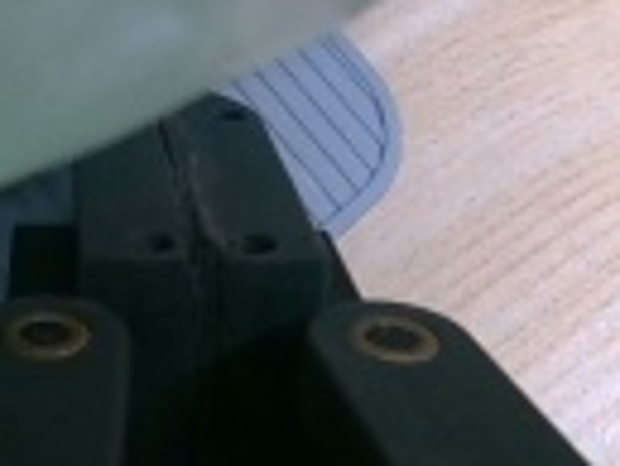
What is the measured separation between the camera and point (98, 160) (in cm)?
9.5

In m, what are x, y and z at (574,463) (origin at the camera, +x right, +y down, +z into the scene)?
(0.015, 0.013, 0.067)

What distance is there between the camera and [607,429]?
138 millimetres

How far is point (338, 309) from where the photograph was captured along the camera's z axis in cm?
8.0

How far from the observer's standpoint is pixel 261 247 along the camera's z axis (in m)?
0.09

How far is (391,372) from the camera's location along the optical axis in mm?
73

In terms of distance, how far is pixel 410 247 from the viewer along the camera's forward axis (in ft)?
0.46

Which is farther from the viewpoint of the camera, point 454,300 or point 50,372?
point 454,300

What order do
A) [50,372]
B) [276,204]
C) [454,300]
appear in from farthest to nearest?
[454,300]
[276,204]
[50,372]

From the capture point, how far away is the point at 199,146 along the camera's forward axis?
9.8 centimetres

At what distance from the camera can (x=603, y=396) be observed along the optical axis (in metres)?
0.14

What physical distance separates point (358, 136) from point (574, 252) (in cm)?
3.3

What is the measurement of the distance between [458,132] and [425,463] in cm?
9.1

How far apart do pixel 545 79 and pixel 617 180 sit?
17 mm

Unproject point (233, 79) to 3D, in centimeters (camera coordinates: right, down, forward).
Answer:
(-0.9, -1.7, 11.9)

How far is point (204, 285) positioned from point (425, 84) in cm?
7.9

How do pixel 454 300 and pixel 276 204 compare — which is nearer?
pixel 276 204

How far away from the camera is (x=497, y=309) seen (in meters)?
0.14

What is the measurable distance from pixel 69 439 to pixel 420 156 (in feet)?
0.30

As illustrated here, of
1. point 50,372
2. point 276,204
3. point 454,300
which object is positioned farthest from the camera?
point 454,300

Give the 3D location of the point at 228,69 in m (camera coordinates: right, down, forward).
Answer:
(-0.009, -0.018, 0.118)

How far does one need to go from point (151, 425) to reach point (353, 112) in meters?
0.07
